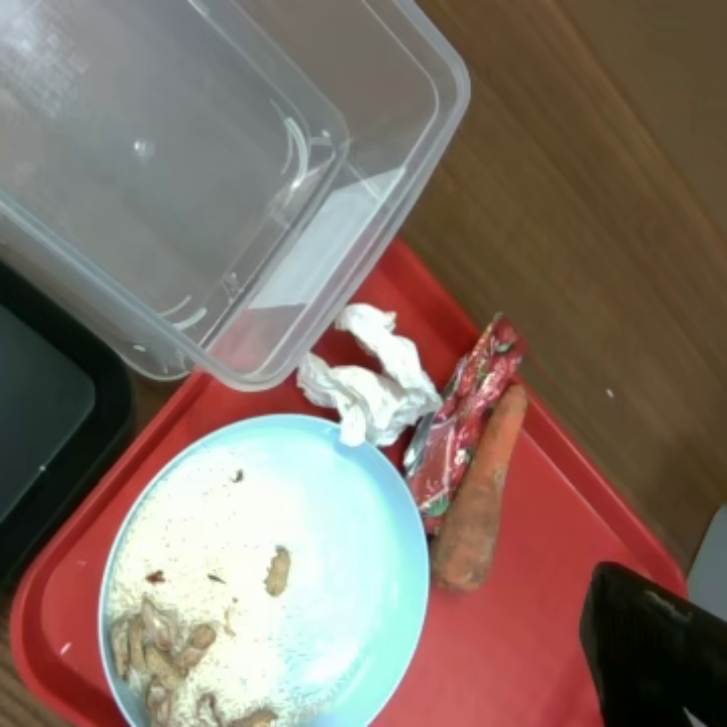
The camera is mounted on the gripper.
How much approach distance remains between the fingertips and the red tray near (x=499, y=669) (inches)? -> 9
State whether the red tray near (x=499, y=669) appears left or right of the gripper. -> right
